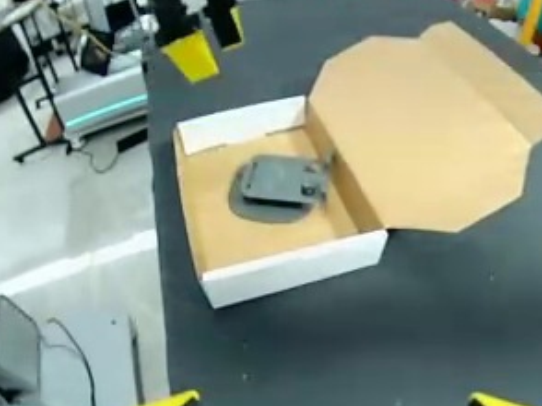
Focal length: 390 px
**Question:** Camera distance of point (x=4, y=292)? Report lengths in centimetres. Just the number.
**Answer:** 123.5

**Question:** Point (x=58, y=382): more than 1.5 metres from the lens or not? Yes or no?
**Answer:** No.

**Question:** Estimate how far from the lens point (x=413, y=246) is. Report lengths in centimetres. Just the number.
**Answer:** 32.2

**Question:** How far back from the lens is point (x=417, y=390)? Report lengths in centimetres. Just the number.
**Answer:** 23.8

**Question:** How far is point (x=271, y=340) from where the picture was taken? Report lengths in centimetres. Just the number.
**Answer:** 27.6

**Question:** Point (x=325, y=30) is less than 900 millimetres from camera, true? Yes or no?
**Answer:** Yes.

